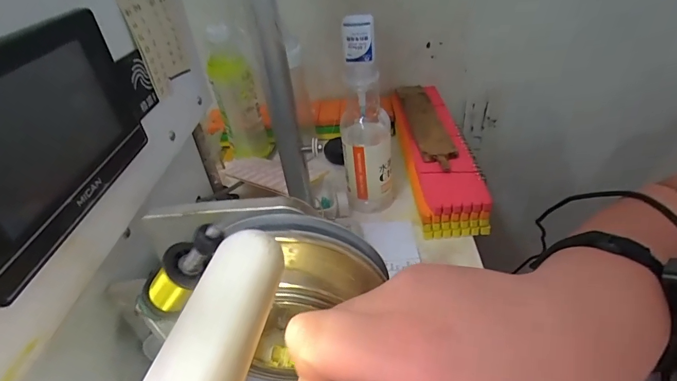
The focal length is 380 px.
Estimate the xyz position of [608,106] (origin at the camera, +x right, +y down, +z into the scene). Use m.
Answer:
(0.573, -0.178, 0.814)

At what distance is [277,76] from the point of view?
340 millimetres

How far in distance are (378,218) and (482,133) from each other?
35.5cm

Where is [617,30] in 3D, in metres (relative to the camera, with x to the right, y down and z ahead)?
(0.505, -0.290, 0.695)

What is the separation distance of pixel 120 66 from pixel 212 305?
0.20 m

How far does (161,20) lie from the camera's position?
11.84 inches

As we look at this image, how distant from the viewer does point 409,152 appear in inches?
19.97

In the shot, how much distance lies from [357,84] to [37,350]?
356 mm

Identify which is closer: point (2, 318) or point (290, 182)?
point (2, 318)

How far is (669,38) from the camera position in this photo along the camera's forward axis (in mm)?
755

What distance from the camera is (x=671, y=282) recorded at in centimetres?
21.5

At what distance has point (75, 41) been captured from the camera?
0.20 meters

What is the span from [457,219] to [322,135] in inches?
11.32

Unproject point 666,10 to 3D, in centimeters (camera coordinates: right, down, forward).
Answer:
(59.7, -32.8, 69.7)

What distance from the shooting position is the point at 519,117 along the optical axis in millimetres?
745

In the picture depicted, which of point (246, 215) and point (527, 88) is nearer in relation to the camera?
point (246, 215)

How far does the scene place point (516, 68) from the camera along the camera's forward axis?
0.67 metres

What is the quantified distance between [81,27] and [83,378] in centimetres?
21.4

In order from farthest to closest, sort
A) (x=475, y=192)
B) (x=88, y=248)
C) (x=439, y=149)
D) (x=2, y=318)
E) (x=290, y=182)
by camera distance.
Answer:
(x=439, y=149) → (x=475, y=192) → (x=290, y=182) → (x=88, y=248) → (x=2, y=318)

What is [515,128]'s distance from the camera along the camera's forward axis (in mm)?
752

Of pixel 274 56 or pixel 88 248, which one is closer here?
pixel 88 248

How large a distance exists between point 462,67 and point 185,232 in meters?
0.57

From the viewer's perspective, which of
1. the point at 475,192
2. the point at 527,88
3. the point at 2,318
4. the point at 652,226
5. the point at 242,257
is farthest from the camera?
the point at 527,88
